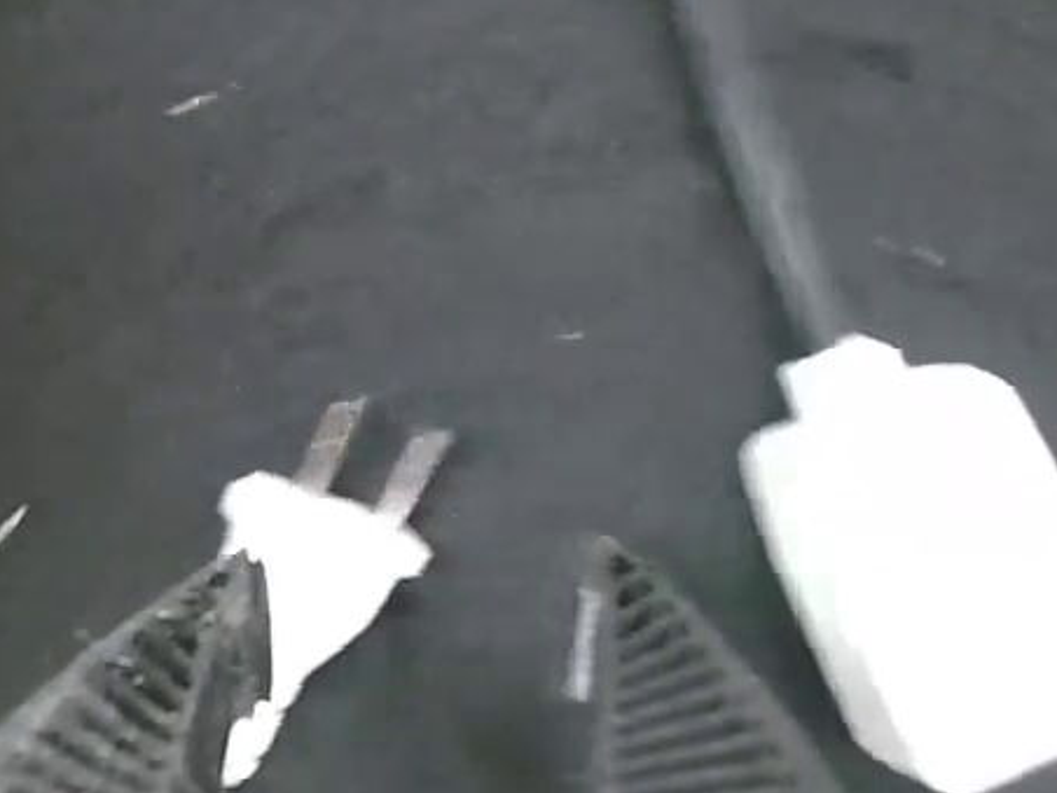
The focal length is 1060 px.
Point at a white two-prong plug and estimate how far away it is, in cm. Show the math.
Position in the image: (330, 553)
Edges: (220, 510), (363, 631)
Apparent span = sqrt((363 - 220)^2 + (631 - 510)^2) = 187 px
Actual span: about 2.5 cm
Depth = focal length * actual span / apparent span = 1060 * 2.5 / 187 = 14.2 cm
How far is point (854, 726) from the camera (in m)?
0.144
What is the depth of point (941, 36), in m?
0.145
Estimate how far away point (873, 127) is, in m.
0.145
